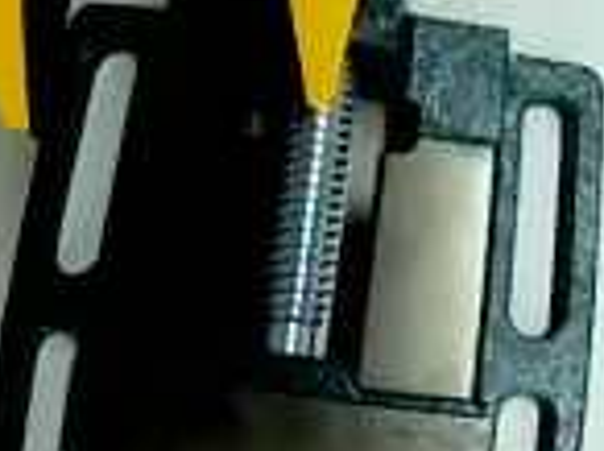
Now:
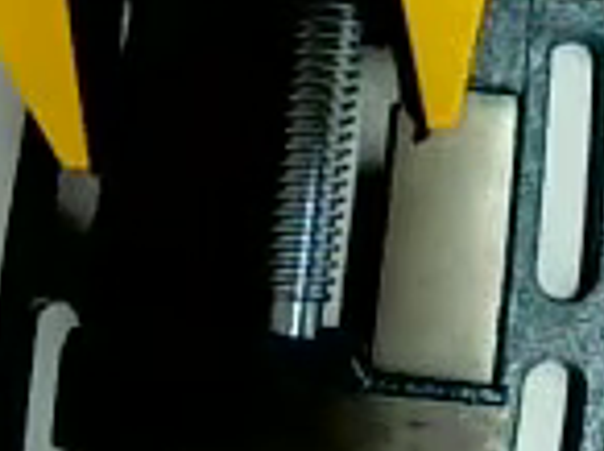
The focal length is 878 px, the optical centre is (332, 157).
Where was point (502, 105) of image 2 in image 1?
[478, 156]
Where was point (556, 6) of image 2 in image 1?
[528, 70]
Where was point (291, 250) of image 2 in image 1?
[288, 276]
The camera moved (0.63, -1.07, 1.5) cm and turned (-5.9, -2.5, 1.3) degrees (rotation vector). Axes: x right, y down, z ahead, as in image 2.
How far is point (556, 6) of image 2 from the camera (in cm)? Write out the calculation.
Same point in image 1: (528, 70)
Lens distortion: too large to triangulate
Estimated depth ≈ 19.3 cm
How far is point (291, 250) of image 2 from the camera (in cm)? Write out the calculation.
Same point in image 1: (288, 276)
Lens distortion: small
Corrected for the turn = (288, 276) rotated by (5.9, 2.5, -1.3) degrees = (328, 185)
Disparity in y = 185 - 250 = -65 px
Pixels from centre = 185 - 157 = 28 px
Depth = (focal length * move down - pixels from centre * move ahead) / disparity = (878 * (-1.07) - 28 * 1.5) / (-65) = (-939.46 - 42) / (-65) = -981.46 / (-65) = 15.1 cm
